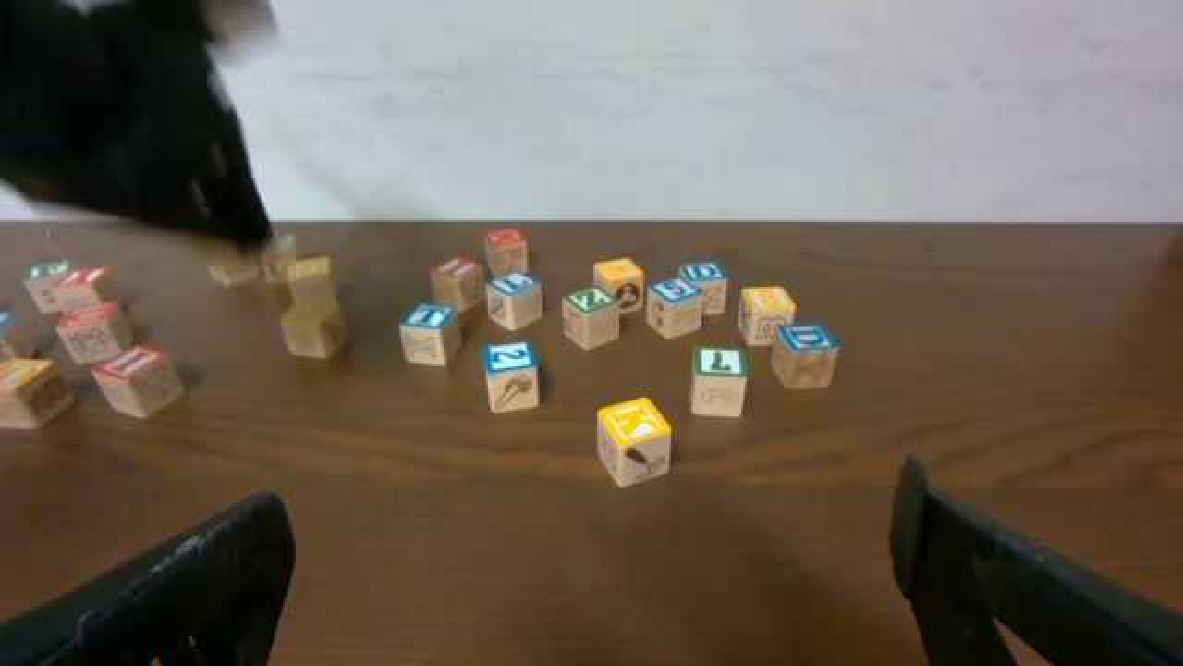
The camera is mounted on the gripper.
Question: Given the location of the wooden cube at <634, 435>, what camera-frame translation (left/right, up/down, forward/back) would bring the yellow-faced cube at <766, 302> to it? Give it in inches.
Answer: left 3.9 inches / down 2.8 inches / back 4.5 inches

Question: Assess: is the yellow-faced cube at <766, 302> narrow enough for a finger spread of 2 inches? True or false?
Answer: true

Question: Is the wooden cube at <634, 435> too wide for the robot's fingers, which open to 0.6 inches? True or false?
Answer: true

